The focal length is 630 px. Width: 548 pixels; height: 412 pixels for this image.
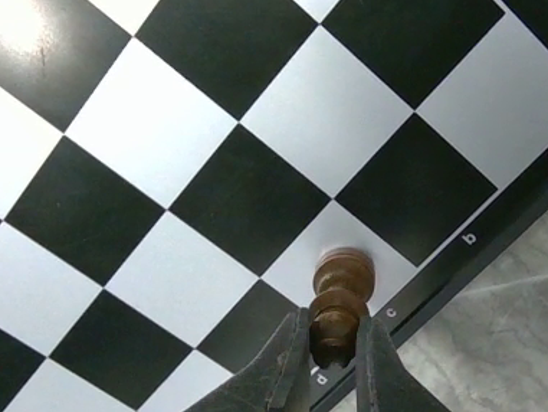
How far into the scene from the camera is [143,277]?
0.596 feet

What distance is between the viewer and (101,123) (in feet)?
0.545

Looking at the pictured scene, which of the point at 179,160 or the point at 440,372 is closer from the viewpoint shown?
the point at 179,160

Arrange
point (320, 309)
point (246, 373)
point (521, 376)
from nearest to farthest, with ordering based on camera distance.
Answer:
point (246, 373)
point (320, 309)
point (521, 376)

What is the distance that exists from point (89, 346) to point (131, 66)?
0.085 meters

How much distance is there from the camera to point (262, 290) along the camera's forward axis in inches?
7.07

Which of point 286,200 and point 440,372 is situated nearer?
point 286,200

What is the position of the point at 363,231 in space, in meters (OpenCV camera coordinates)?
(0.025, 0.007, 0.170)

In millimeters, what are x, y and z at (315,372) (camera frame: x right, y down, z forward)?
(13, 51, 189)

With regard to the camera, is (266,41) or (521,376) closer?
(266,41)

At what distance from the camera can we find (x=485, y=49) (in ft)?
0.490

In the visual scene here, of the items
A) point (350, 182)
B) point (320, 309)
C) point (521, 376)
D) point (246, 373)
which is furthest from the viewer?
point (521, 376)

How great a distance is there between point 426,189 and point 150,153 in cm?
7.3

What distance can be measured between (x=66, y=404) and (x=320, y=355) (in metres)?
0.105

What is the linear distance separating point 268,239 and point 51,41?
0.072m

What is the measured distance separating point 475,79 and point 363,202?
0.043m

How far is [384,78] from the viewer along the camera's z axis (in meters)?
0.155

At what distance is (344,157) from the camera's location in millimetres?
163

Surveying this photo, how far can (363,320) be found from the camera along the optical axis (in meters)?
0.129

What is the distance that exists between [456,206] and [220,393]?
96mm

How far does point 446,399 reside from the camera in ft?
0.682

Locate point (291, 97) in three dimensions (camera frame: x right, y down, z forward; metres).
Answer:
(0.005, -0.027, 0.159)

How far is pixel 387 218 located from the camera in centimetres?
16.8
